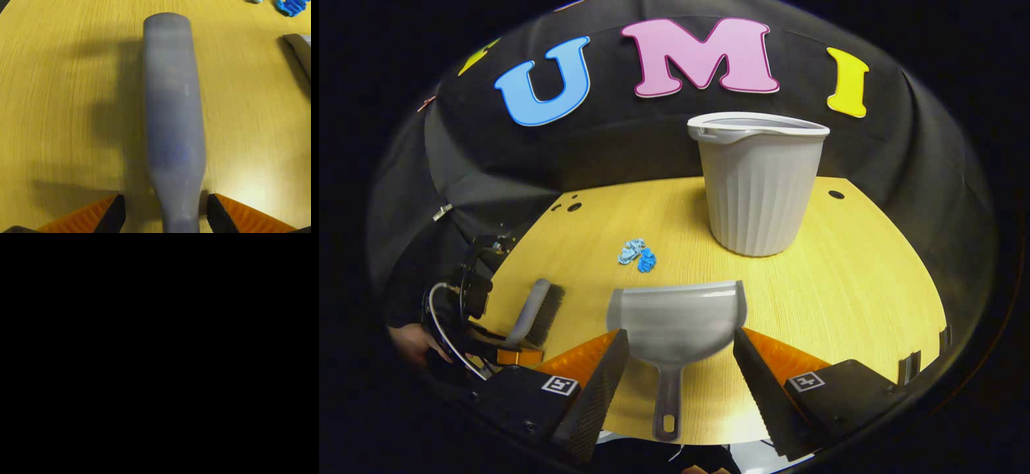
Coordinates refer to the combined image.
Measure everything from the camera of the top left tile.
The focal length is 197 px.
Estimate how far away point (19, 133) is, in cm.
14.9
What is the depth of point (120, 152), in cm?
14.6
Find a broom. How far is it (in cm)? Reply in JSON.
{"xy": [172, 131], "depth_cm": 10.2}
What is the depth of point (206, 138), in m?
0.15
